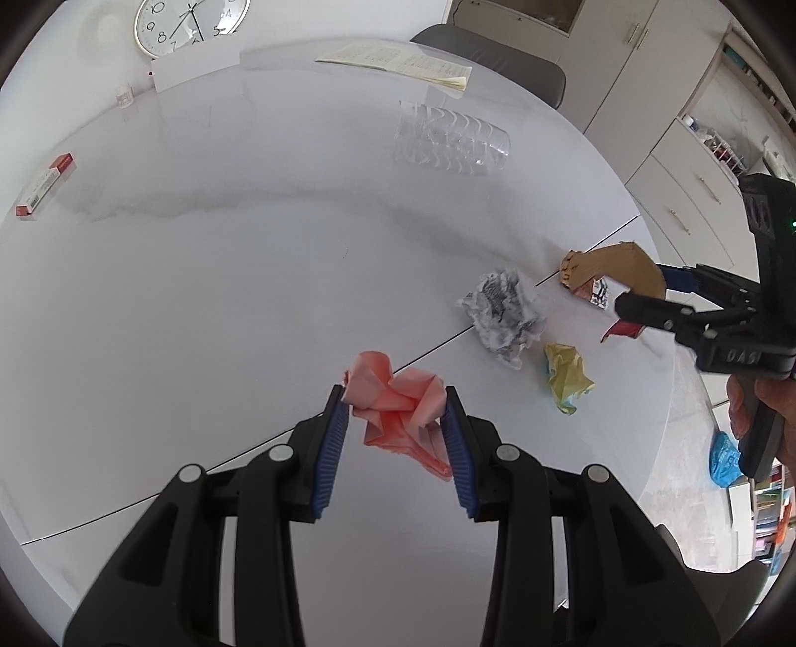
> distance from camera to the newspaper ball?
1) 304 millimeters
2) 479 millimeters
3) 193 millimeters
3)
> How wide is the newspaper ball where the fingers would close on it?
1) 57 millimeters
2) 85 millimeters
1)
> Which is the more faraway one, the pink paper or the desk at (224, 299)?
1) the pink paper
2) the desk
2)
